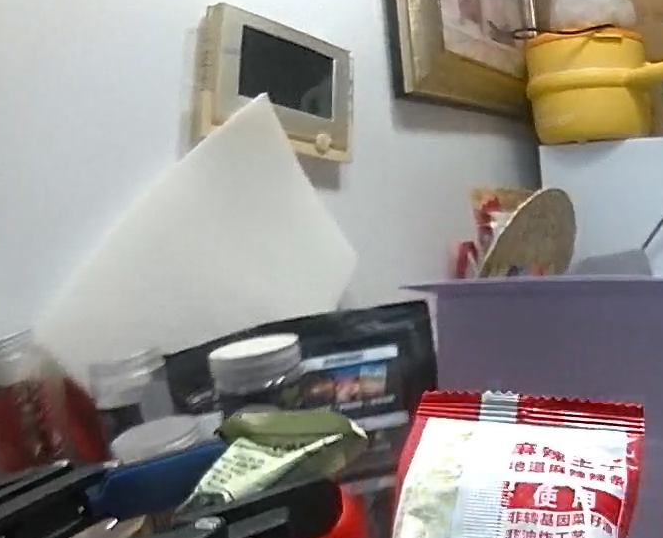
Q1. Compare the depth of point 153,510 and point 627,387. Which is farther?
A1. point 627,387

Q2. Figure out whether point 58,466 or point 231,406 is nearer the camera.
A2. point 58,466

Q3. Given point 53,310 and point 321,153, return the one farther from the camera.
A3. point 321,153

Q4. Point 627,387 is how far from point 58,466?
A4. 34.2cm

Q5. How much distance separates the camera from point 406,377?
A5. 48.1cm

